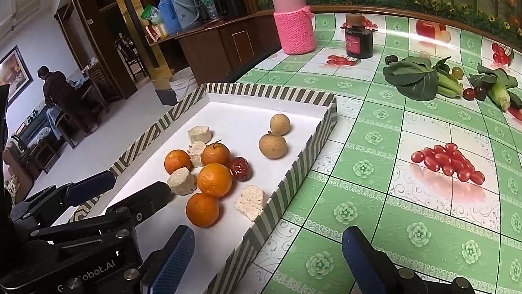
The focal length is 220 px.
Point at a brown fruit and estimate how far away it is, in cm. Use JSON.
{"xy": [272, 145], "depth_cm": 21.8}
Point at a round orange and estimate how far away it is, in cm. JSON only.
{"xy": [214, 178], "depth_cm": 19.6}
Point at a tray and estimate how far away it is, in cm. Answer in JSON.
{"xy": [238, 111], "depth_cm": 31.6}
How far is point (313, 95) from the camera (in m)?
0.245
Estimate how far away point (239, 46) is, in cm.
130.7
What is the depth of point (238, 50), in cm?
132.2
